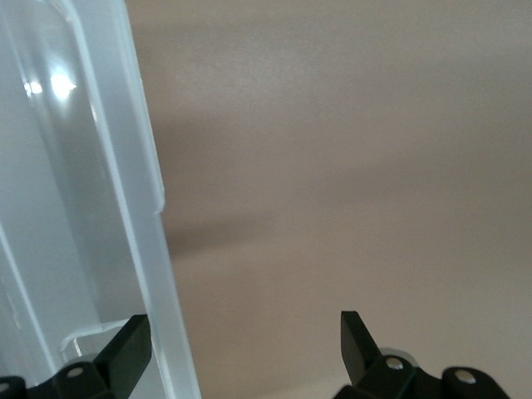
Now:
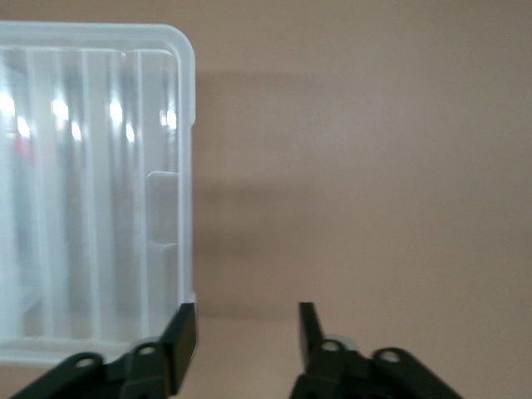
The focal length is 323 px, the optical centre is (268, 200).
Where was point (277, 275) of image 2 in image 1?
[315, 335]
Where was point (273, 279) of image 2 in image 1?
[311, 341]
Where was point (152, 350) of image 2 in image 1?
on the gripper
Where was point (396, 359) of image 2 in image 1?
on the gripper
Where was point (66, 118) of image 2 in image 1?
out of view
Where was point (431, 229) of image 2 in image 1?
[505, 225]
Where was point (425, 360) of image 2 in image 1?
[497, 374]
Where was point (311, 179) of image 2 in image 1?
[350, 192]
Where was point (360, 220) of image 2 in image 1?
[420, 235]
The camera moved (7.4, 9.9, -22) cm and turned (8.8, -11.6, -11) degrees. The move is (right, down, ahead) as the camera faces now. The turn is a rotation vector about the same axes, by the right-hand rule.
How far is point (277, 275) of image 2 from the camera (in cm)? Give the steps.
In image 1: (315, 335)
Lens distortion: small
Without the rotation = (315, 335) rotated by (-8.8, 11.6, 11) degrees = (356, 420)
Disparity in y = 420 - 275 = 145 px
Pixels from centre = 420 - 200 = 220 px
Depth = (focal length × move down - pixels from centre × move ahead) / disparity = (323 × 9.9 - 220 × (-22)) / 145 = (3197.7 - (-4840)) / 145 = 8037.7 / 145 = 55.4 cm
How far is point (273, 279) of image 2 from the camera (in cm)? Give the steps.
In image 1: (311, 341)
Lens distortion: small
Without the rotation = (311, 341) rotated by (-8.8, 11.6, 11) degrees = (350, 426)
Disparity in y = 426 - 279 = 147 px
Pixels from centre = 426 - 200 = 226 px
Depth = (focal length × move down - pixels from centre × move ahead) / disparity = (323 × 9.9 - 226 × (-22)) / 147 = (3197.7 - (-4972)) / 147 = 8169.7 / 147 = 55.6 cm
